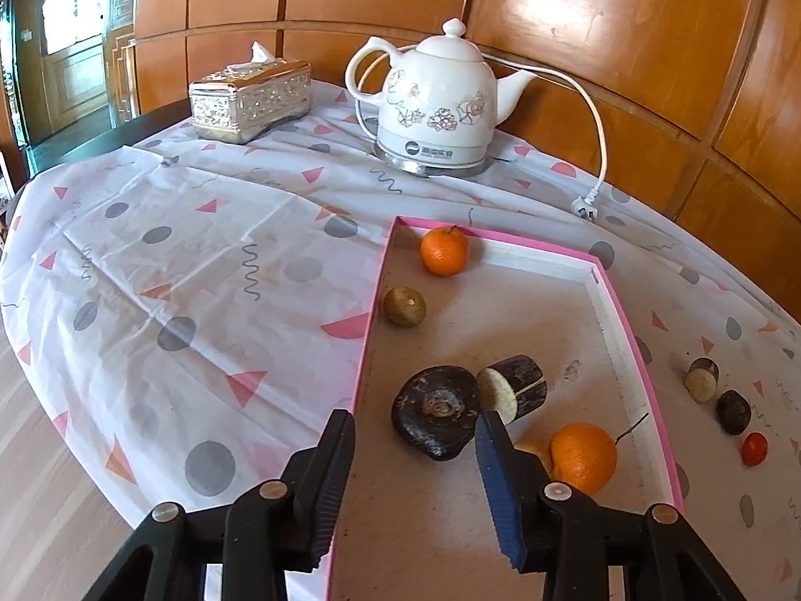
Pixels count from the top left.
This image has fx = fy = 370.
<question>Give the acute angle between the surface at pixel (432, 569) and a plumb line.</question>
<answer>approx. 90 degrees</answer>
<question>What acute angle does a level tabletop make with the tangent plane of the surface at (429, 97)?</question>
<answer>approx. 72 degrees</answer>
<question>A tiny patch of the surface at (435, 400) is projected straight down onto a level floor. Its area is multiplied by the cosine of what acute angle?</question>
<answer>approx. 23 degrees</answer>
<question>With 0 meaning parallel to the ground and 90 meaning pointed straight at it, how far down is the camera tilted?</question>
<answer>approx. 44 degrees</answer>
